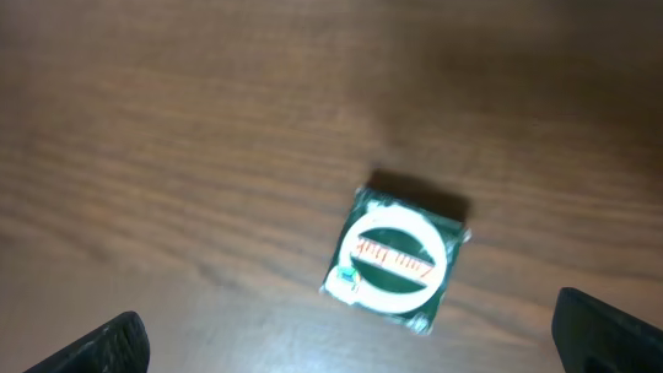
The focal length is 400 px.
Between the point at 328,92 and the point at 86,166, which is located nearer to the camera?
the point at 328,92

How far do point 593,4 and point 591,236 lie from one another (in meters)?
0.132

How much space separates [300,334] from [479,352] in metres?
0.106

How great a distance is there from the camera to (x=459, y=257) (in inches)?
9.05

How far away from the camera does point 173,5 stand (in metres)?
0.273

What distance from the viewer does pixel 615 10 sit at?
22.2 centimetres

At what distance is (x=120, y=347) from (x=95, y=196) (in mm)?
226

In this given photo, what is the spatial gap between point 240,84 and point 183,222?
0.098m

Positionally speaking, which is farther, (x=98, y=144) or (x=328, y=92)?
(x=98, y=144)

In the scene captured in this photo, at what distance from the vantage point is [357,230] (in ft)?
0.711

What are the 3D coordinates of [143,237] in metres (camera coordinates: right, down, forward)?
(-0.126, 0.034, 0.267)

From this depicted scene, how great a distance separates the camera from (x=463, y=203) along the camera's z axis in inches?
9.11

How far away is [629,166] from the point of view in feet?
0.710

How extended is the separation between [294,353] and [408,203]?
0.116m

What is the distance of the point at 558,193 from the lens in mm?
222

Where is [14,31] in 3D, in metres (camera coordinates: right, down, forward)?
(-0.233, -0.114, 0.295)

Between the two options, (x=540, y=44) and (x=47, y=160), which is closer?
(x=540, y=44)

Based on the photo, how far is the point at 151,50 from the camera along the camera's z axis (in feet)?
0.899

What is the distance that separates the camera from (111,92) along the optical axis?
278mm

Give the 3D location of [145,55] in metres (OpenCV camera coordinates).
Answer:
(-0.127, -0.090, 0.275)

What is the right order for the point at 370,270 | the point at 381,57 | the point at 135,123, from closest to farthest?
the point at 370,270, the point at 381,57, the point at 135,123

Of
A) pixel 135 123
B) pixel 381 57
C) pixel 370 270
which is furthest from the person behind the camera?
pixel 135 123

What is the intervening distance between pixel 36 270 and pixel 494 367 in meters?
0.309
